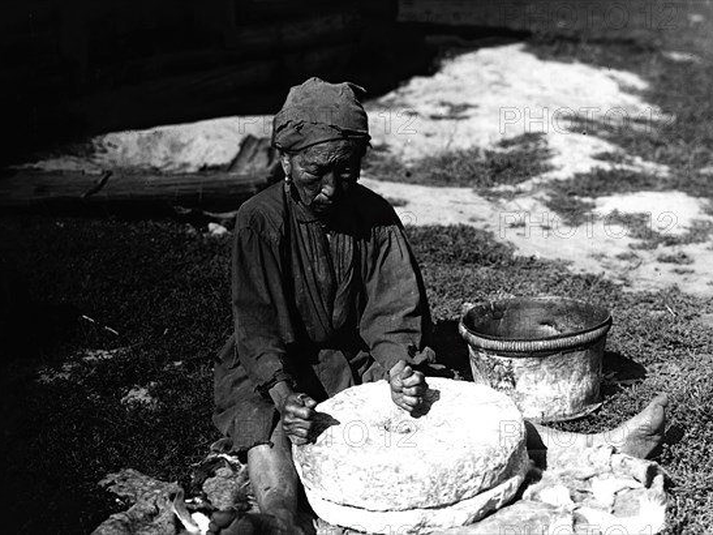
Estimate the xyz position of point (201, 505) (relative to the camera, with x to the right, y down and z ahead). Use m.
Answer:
(-0.58, 0.89, 3.62)

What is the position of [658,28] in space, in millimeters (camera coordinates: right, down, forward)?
(5495, -4346, 17429)

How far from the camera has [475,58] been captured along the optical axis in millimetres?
13242

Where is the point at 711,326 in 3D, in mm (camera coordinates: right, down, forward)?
(2101, 351, 5682)

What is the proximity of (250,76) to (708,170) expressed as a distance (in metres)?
4.97

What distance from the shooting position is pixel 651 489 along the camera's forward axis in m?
3.64

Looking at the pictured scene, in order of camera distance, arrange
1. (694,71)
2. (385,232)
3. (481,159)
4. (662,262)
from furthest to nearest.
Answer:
(694,71) > (481,159) > (662,262) > (385,232)

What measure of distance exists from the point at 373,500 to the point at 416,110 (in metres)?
8.37

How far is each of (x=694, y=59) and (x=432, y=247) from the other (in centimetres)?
951

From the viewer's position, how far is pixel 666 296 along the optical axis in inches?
244

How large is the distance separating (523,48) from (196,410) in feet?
34.1

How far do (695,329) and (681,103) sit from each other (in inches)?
275

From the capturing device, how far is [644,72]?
1352cm

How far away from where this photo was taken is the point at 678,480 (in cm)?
389

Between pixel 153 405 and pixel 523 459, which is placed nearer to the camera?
pixel 523 459

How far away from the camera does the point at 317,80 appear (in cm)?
386

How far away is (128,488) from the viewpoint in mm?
4029

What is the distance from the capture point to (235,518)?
124 inches

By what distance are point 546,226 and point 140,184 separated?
3.23 meters

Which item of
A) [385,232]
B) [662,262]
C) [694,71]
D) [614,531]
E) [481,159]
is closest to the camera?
[614,531]

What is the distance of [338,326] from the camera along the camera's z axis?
4.08m

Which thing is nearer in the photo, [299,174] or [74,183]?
[299,174]
